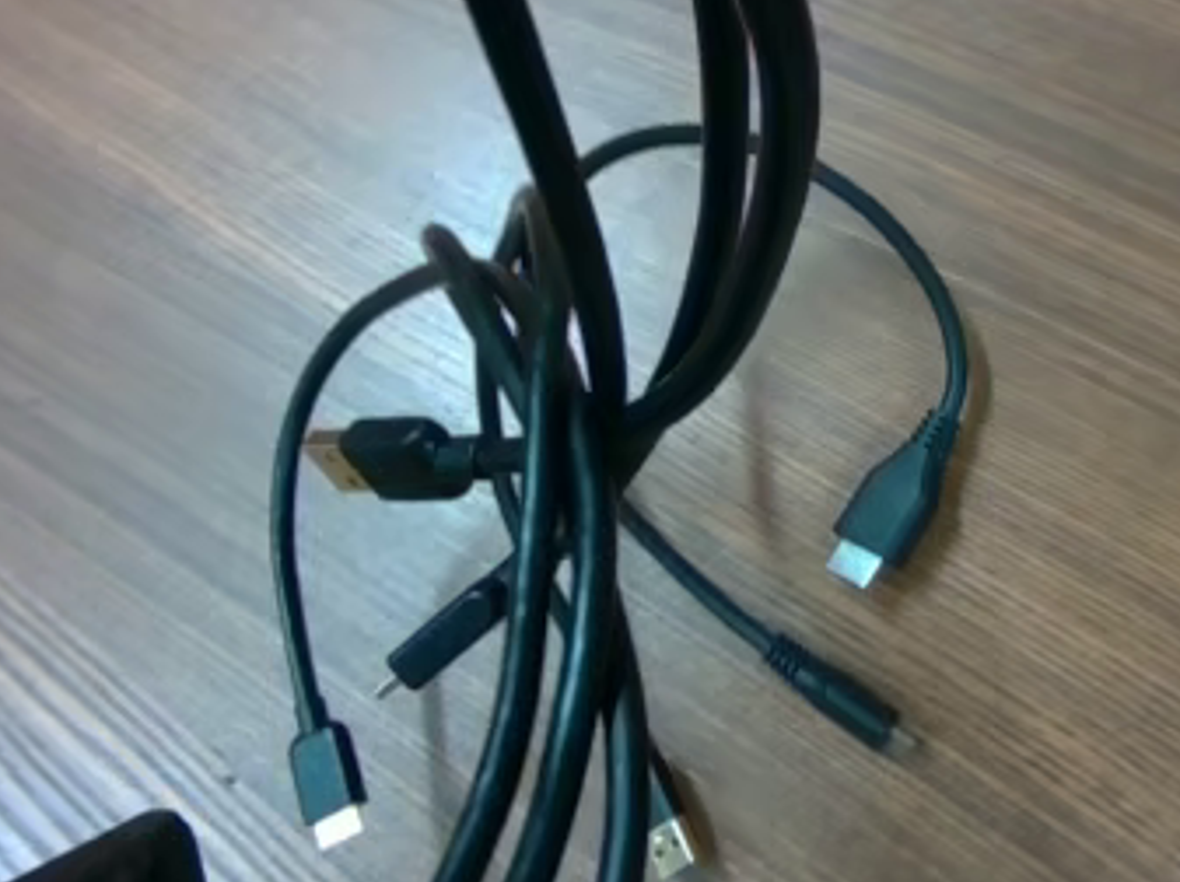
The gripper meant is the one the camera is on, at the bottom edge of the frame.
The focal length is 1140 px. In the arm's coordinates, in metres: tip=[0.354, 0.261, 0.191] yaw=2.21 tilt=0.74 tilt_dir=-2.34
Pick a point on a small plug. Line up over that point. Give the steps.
Small plug: pixel (898, 495)
Going straight down, the gripper lands at: (877, 835)
Offset right in the picture ≈ 0.008 m
Offset up in the picture ≈ 0.086 m
Picture right, in the arm's axes = (cos(yaw), sin(yaw)) = (cos(2.21), sin(2.21)) = (-0.597, 0.803)
Picture up, in the arm's axes = (-sin(yaw), cos(yaw)) = (-0.803, -0.597)
Move = offset right × picture right + offset up × picture up = 0.008 × (-0.597, 0.803) + 0.086 × (-0.803, -0.597) = (-0.074, -0.045) m
Goal = tip + move = (0.354, 0.261) + (-0.074, -0.045) = (0.280, 0.216) m
Length of the move = √((-0.074)² + (-0.045)²) = 0.087 m
Lined up to begin with (within 0.02 m)? 0.087 ≥ 0.02, so no
